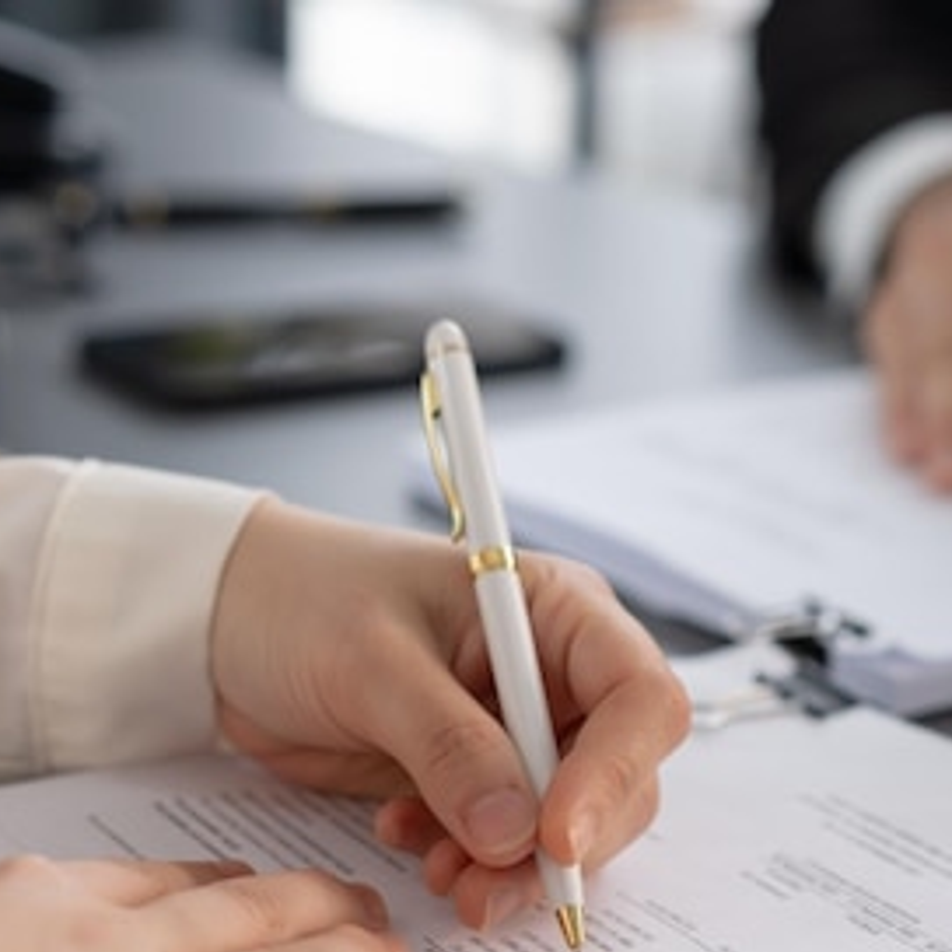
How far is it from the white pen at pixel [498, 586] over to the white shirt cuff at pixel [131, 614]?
I get 10.7 cm.
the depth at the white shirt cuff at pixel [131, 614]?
I'd say 87.0 cm.
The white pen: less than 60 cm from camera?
no
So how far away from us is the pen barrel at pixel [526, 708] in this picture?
Depth: 80.5 cm.
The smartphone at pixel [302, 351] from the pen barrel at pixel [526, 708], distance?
Somewhere around 39.1 cm.
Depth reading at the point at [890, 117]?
Roughly 134.0 cm from the viewpoint.
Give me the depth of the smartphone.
Approximately 117.2 cm.
